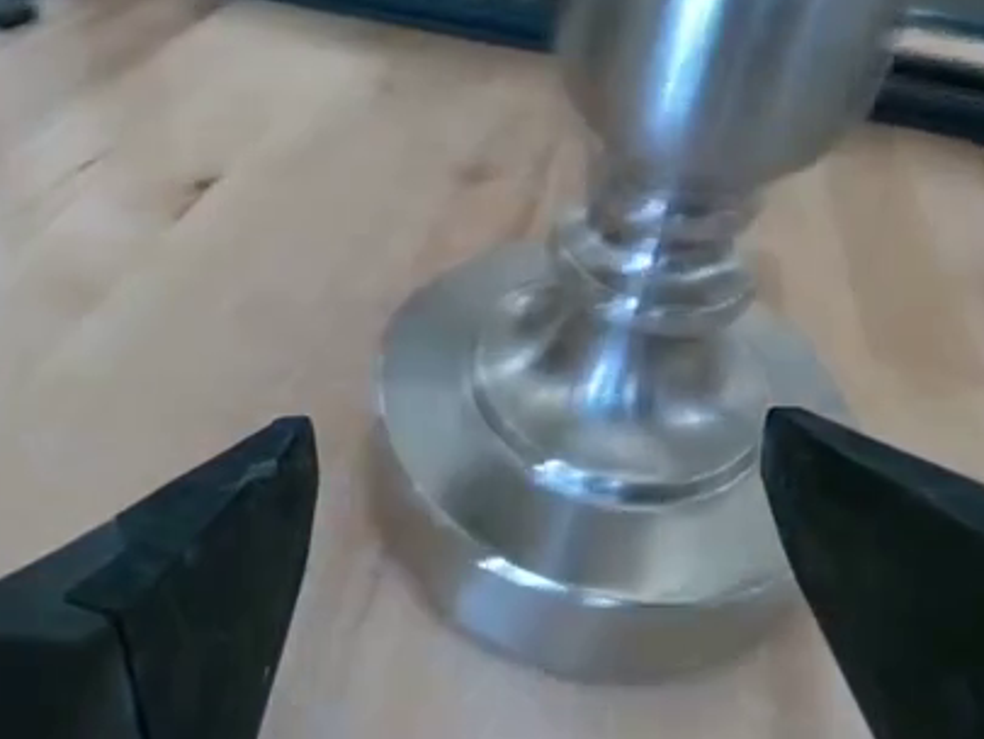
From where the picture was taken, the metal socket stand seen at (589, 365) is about 19.1 cm away.
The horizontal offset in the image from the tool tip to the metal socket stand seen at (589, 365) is 2.0 cm right.
